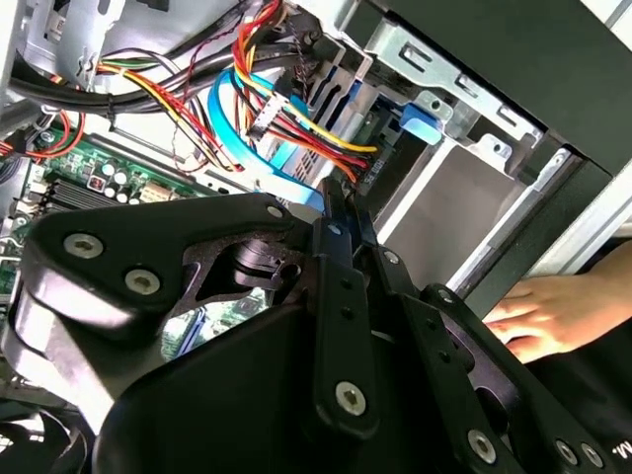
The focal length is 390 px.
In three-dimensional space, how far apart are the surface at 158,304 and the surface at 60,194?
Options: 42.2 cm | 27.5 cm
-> 27.5 cm
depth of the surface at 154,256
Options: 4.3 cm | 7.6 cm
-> 7.6 cm
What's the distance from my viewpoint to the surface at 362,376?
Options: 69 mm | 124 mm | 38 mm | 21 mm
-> 69 mm
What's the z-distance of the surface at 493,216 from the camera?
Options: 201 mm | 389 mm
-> 201 mm
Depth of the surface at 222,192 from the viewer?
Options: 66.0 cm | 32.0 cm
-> 32.0 cm
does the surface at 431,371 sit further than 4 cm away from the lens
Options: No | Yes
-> Yes
